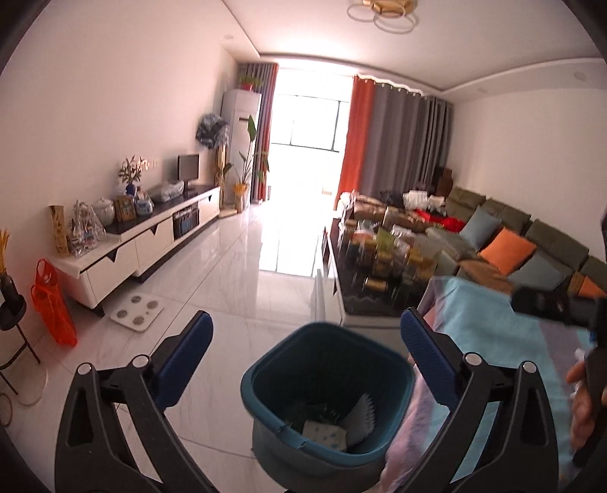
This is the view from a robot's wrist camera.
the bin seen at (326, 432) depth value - 0.31 meters.
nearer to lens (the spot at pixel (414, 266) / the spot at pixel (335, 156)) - The spot at pixel (414, 266).
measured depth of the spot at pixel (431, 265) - 1.06 meters.
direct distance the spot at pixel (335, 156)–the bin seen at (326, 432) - 3.85 meters.
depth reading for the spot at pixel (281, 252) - 2.22 meters.
